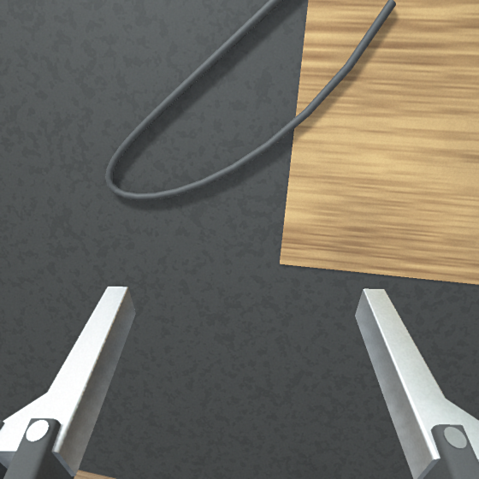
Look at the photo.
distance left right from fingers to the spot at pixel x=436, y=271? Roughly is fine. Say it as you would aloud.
thirteen centimetres to the right

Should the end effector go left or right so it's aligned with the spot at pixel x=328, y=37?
right

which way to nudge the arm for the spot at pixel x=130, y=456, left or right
left

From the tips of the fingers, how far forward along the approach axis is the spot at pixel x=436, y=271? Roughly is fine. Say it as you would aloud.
eight centimetres

